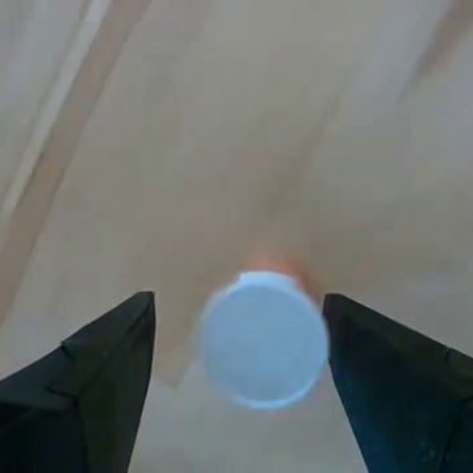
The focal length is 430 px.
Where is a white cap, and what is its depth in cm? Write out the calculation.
Pixel: (264, 342)
Edge pixels: (214, 383), (312, 301)
Size in the image = √((312 - 214)² + (383 - 301)²) = 128 px
Physical size ≈ 2.7 cm
Distance from the camera = focal length × physical size / size in the image = 430 × 2.7 / 128 = 9.1 cm
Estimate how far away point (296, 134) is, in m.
0.143
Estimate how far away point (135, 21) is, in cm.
15.1
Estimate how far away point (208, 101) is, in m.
0.148
